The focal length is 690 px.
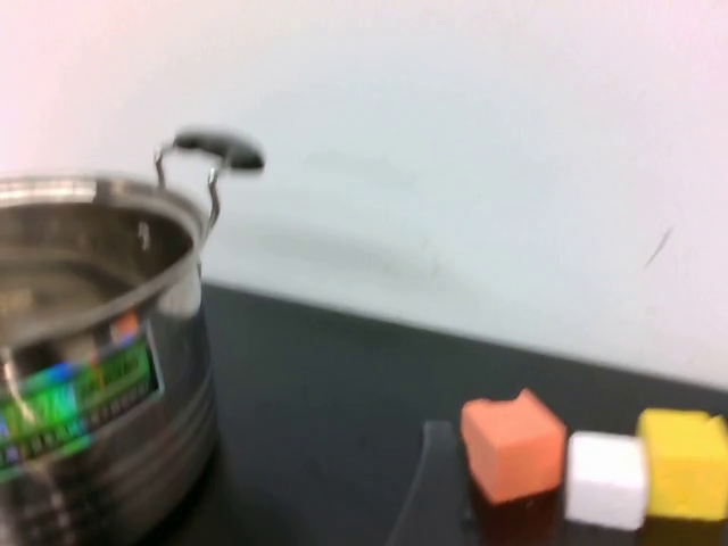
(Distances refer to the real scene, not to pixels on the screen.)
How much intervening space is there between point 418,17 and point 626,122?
5.45 inches

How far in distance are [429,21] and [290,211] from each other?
17.4 cm

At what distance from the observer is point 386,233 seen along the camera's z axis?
49.1cm

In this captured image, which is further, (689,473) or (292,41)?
(292,41)

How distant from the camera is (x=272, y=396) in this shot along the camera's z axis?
42.5 cm

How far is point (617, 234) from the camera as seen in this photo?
422 mm

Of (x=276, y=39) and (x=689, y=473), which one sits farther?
(x=276, y=39)

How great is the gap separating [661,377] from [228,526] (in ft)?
0.940

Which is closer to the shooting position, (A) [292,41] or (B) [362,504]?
(B) [362,504]

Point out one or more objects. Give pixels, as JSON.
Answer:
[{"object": "colourful sticker", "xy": [79, 386]}]

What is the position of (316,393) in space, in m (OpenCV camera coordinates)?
(-0.028, 0.066, 0.429)

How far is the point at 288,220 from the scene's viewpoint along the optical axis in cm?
52.8

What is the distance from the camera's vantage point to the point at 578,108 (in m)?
0.403

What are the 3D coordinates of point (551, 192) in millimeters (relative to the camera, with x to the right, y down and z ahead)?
(117, -59, 430)

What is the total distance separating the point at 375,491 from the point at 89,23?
0.426m

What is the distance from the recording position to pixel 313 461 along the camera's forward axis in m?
0.368

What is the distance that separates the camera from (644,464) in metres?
0.343

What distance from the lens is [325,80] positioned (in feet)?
1.530
